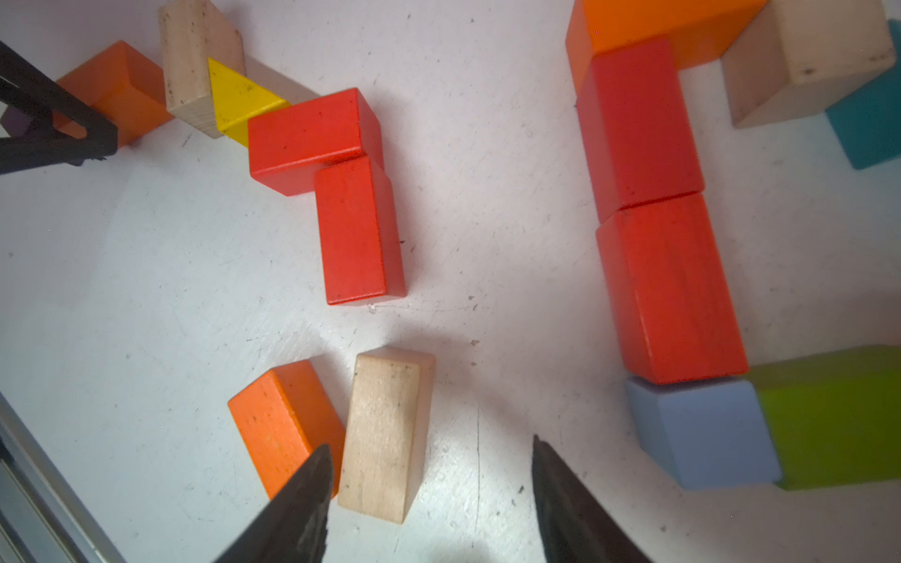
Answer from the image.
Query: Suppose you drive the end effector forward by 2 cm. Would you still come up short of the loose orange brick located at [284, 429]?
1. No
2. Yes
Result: 2
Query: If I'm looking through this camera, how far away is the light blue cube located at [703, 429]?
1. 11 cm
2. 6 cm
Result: 1
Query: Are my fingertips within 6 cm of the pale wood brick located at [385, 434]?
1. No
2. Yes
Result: 2
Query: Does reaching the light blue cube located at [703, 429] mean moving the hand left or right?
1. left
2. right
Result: 2
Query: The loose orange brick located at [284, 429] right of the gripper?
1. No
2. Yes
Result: 1
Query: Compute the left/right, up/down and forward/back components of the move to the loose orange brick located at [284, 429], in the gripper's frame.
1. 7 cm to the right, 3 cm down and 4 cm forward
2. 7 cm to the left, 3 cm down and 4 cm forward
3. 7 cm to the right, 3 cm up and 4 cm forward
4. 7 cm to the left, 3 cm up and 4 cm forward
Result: 2
